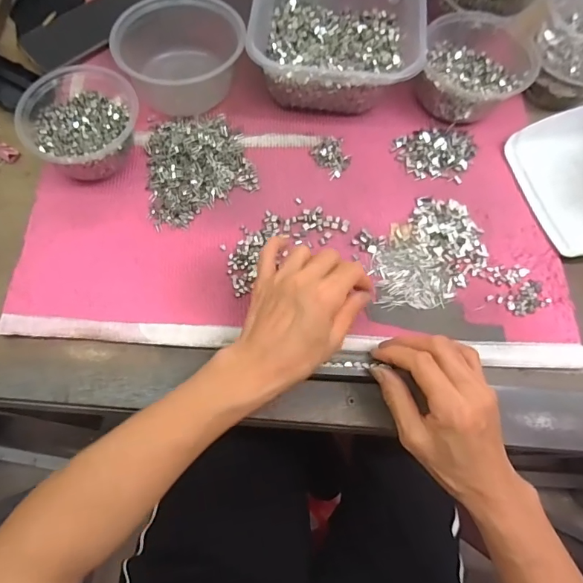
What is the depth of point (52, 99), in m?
0.408
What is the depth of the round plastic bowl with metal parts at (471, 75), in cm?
46.2
